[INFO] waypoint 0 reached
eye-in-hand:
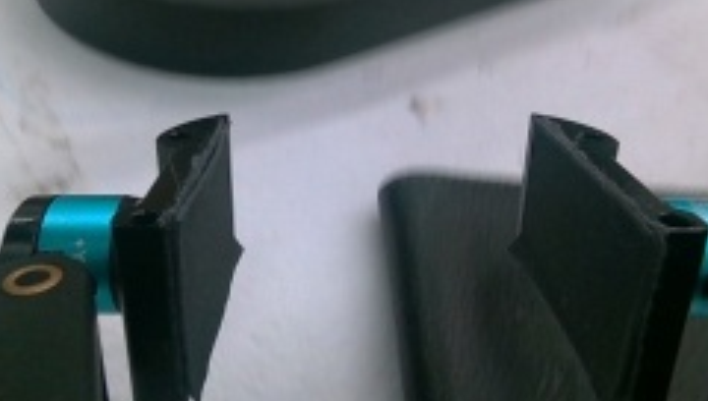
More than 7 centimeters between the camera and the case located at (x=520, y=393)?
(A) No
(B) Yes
(B) Yes
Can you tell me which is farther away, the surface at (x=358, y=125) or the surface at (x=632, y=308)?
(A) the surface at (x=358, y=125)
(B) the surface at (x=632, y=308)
(A) the surface at (x=358, y=125)
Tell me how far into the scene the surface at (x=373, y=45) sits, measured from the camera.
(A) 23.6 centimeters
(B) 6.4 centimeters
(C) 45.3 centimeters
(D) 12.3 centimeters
(A) 23.6 centimeters
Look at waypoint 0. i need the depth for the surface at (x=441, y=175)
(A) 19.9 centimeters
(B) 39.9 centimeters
(A) 19.9 centimeters
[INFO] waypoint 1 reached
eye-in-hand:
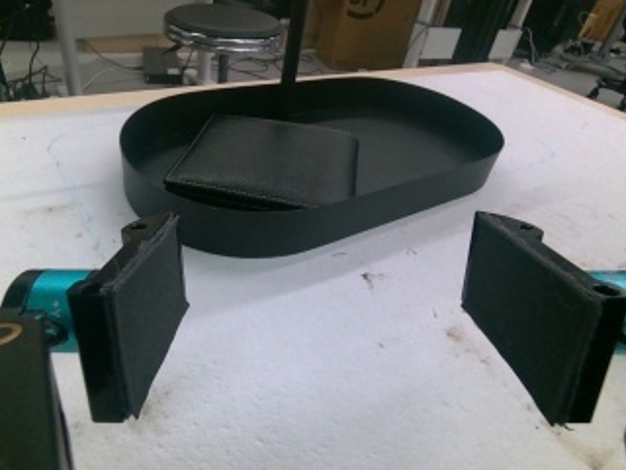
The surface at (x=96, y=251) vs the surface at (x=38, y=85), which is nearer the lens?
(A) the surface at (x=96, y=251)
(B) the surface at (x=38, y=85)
(A) the surface at (x=96, y=251)
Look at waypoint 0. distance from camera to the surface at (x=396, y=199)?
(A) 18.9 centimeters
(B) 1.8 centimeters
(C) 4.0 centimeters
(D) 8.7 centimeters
(A) 18.9 centimeters
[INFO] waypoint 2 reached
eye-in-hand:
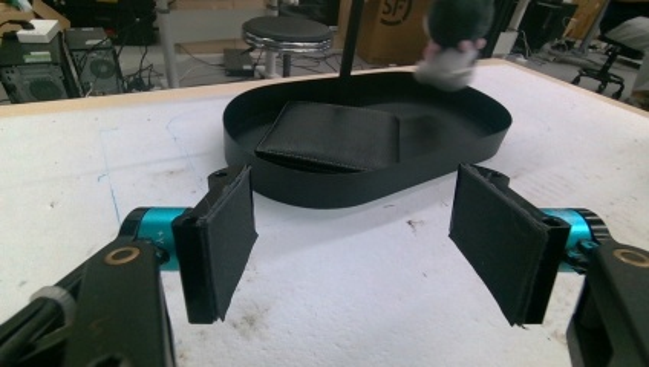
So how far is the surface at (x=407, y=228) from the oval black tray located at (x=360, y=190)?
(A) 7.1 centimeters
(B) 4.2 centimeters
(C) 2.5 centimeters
(B) 4.2 centimeters
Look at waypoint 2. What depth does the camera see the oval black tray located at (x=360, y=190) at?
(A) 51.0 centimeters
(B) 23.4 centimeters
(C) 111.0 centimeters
(B) 23.4 centimeters
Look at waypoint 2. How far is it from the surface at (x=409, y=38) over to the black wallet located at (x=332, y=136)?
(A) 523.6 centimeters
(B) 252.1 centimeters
(B) 252.1 centimeters
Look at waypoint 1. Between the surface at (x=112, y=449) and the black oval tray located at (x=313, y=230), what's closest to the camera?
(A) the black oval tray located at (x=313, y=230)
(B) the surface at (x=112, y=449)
(B) the surface at (x=112, y=449)
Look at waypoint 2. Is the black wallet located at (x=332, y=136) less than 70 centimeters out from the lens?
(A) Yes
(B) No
(A) Yes
